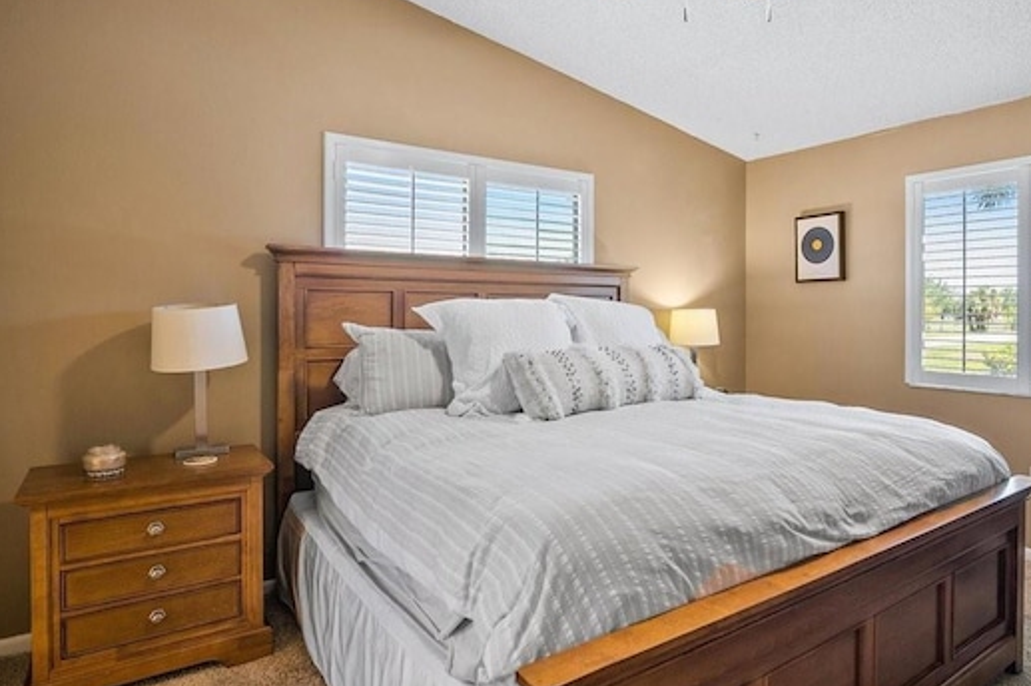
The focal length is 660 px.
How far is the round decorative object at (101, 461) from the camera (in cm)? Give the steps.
Edges: (81, 461), (127, 461)
Actual size ≈ 15.5 cm
Apparent size = 127 - 81 = 46 px
Depth = focal length · actual size / apparent size = 660 · 15.5 / 46 = 222.4 cm
